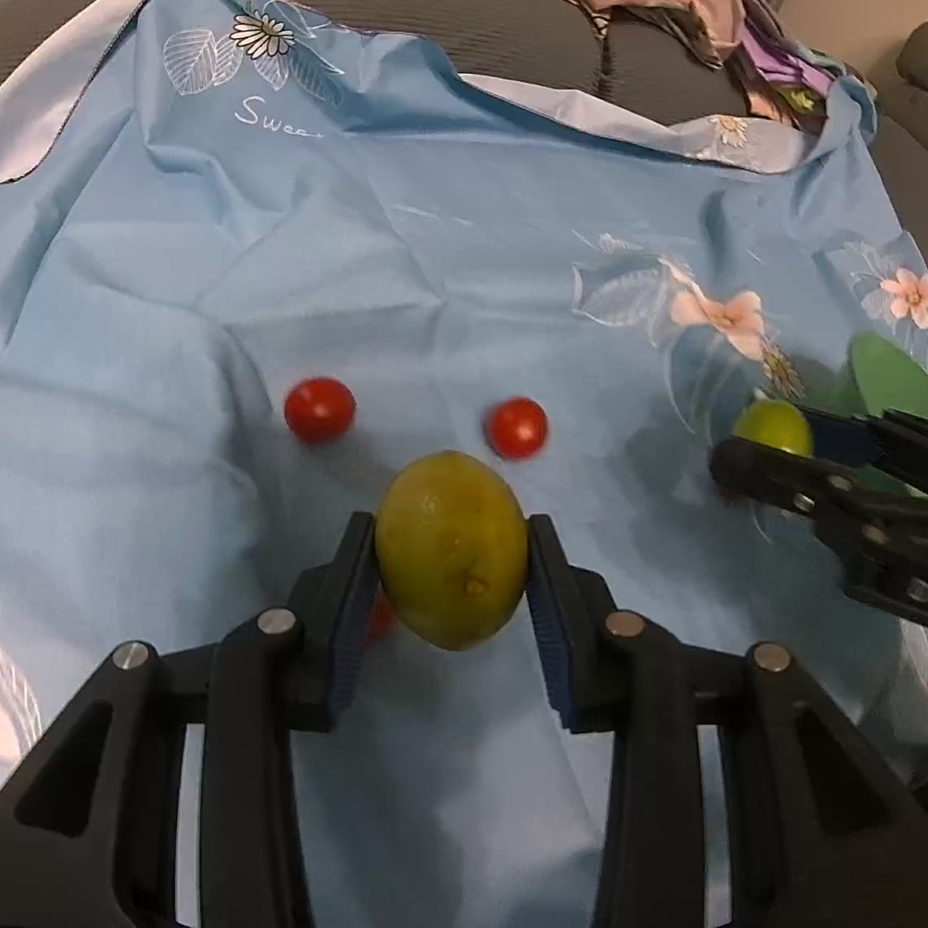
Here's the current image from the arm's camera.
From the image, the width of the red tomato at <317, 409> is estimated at 3 cm.
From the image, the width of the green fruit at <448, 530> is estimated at 3 cm.
